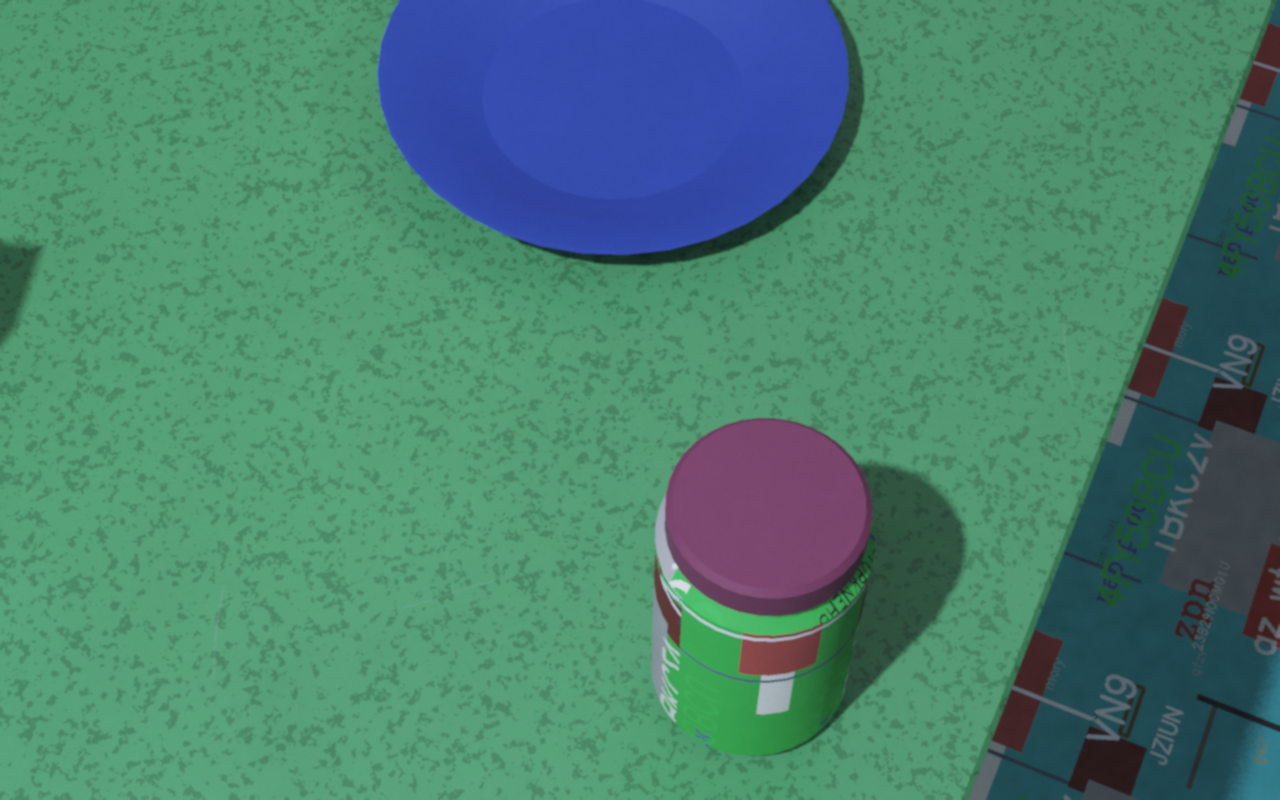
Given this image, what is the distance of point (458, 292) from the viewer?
782mm

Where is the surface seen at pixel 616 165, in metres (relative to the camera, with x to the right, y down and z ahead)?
(-0.009, -0.090, 0.810)

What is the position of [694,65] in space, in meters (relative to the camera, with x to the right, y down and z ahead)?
(0.022, -0.133, 0.838)

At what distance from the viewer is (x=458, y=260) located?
79.0cm

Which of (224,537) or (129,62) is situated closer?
(224,537)

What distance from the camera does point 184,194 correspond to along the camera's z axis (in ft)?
2.643

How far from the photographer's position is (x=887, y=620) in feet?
2.335

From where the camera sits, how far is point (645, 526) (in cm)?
73.0

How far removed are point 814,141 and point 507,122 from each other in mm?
120

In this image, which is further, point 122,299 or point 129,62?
point 129,62

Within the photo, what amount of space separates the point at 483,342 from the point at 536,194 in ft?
0.214

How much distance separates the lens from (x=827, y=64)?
32.21 inches

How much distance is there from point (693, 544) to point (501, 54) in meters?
0.309

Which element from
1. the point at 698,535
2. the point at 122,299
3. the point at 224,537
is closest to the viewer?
the point at 698,535

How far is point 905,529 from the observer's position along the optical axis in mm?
731

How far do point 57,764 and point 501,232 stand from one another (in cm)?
24.2

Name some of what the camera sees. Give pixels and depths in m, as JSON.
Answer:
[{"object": "jar", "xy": [759, 584], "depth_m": 0.591}]

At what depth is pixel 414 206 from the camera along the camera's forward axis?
31.64 inches
